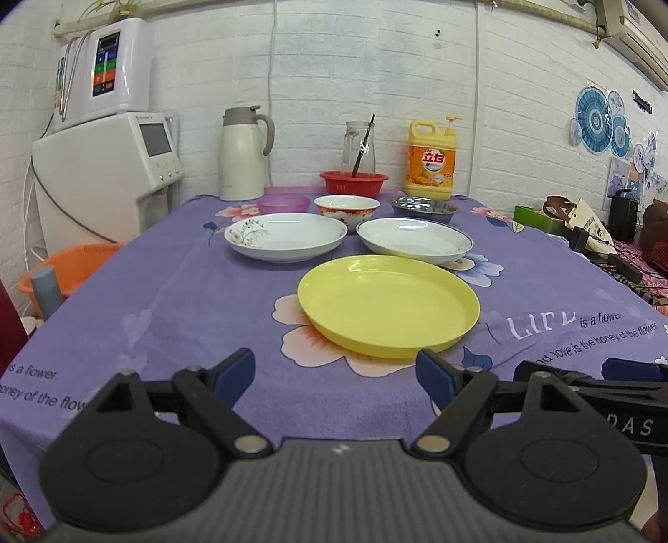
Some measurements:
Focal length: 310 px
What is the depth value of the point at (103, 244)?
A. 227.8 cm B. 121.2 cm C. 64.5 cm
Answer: C
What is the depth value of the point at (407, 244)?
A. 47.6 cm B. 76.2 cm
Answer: A
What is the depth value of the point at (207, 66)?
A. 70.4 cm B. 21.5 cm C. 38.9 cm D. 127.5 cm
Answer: A
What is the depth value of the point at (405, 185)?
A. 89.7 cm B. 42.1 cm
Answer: A
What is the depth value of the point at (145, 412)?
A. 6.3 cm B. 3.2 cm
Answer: A
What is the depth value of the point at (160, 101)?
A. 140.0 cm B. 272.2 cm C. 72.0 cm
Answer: C
